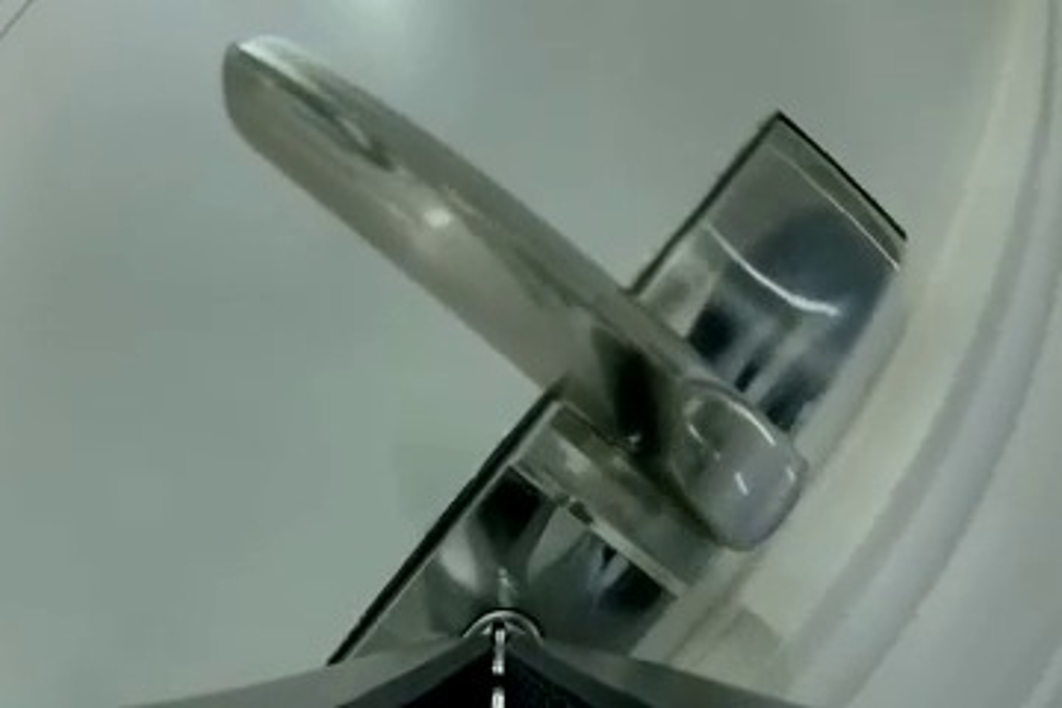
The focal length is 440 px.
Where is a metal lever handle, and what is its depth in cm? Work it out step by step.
Pixel: (432, 213)
Endpoints: (473, 323), (554, 229)
Span in pixels = √((554 − 473)² + (323 − 229)²) = 124 px
Physical span ≈ 2.0 cm
Distance from the camera = focal length × physical span / span in pixels = 440 × 2.0 / 124 = 7.1 cm
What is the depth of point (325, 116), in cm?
6.3
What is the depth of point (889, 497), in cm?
10.0
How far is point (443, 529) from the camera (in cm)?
13.0
